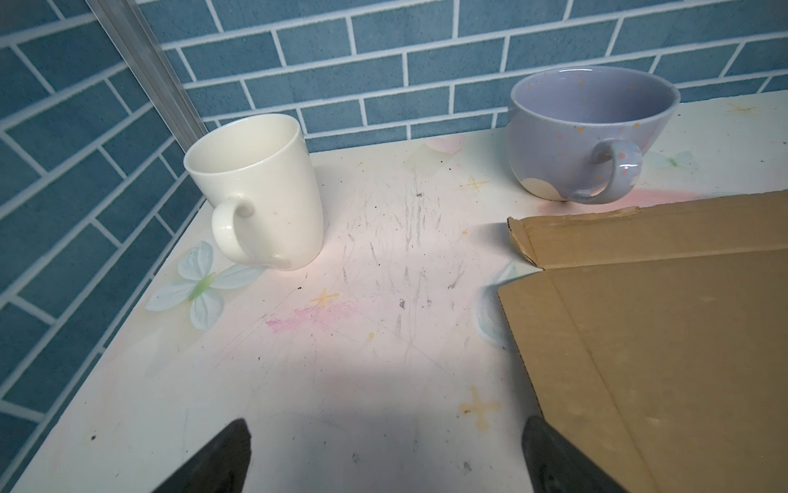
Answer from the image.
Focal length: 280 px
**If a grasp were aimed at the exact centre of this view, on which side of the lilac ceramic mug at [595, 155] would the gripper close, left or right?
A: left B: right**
A

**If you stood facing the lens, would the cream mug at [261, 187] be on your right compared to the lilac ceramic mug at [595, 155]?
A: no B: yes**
B

